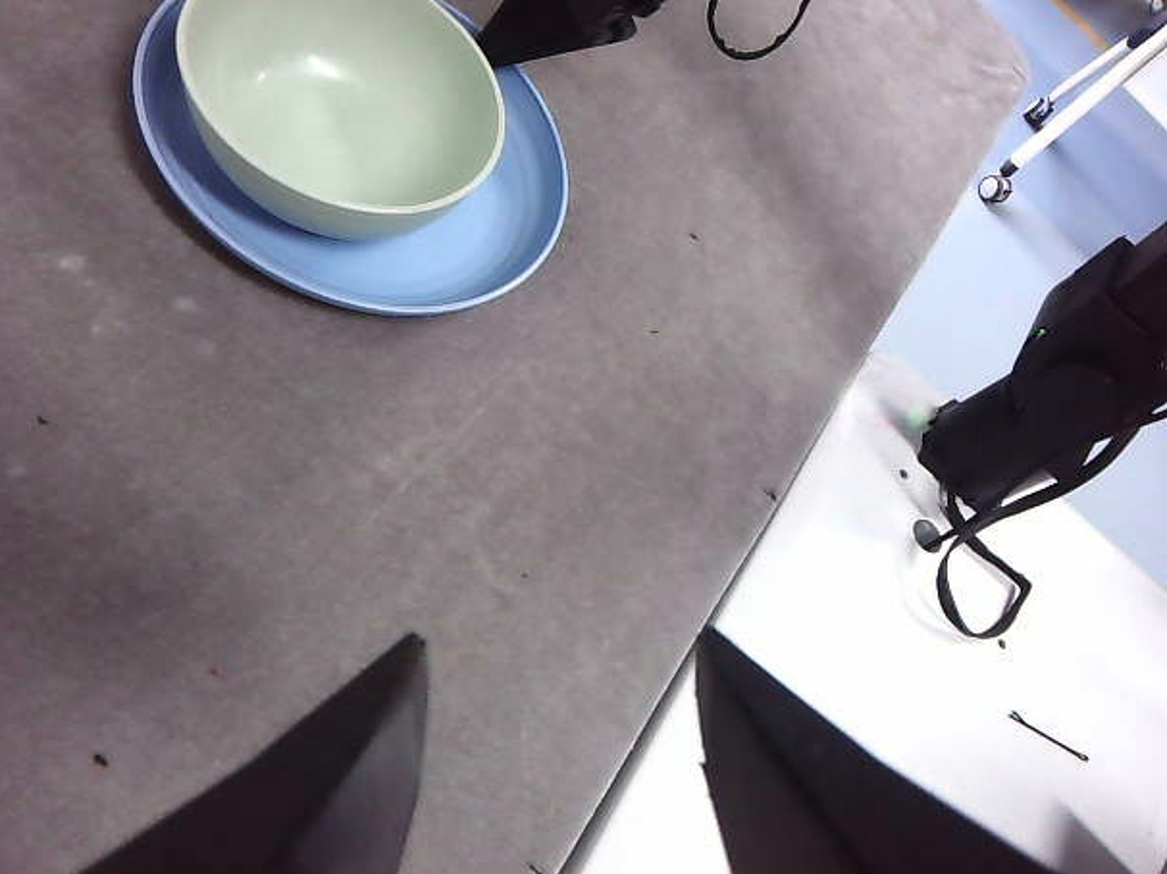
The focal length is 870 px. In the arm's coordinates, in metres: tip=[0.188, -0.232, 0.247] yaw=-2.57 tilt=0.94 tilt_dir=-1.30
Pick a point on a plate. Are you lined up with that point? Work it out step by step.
Plate: pixel (466, 258)
Spot straight below the gripper: (326, 839)
Error right in the picture ≈ 0.030 m
Error up in the picture ≈ 0.260 m
Picture right, in the arm's axes = (cos(yaw), sin(yaw)) = (cos(-2.57), sin(-2.57)) = (-0.841, -0.541)
Picture up, in the arm's axes = (-sin(yaw), cos(yaw)) = (0.541, -0.841)
Move = error right × picture right + error up × picture up = 0.030 × (-0.841, -0.541) + 0.260 × (0.541, -0.841) = (0.115, -0.235) m
New position = tip + move = (0.188, -0.232) + (0.115, -0.235) = (0.303, -0.467) m
Distance to move = √(0.115² + (-0.235)²) = 0.262 m
Lined up (within 0.02 m)? 0.262 ≥ 0.02, so no
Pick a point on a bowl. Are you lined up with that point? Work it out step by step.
Bowl: pixel (343, 101)
Spot straight below the gripper: (326, 839)
Error right in the picture ≈ -0.040 m
Error up in the picture ≈ 0.332 m
Picture right, in the arm's axes = (cos(yaw), sin(yaw)) = (cos(-2.57), sin(-2.57)) = (-0.841, -0.541)
Picture up, in the arm's axes = (-sin(yaw), cos(yaw)) = (0.541, -0.841)
Move = error right × picture right + error up × picture up = -0.040 × (-0.841, -0.541) + 0.332 × (0.541, -0.841) = (0.213, -0.258) m
New position = tip + move = (0.188, -0.232) + (0.213, -0.258) = (0.401, -0.490) m
Distance to move = √(0.213² + (-0.258)²) = 0.335 m
Lined up (within 0.02 m)? 0.335 ≥ 0.02, so no
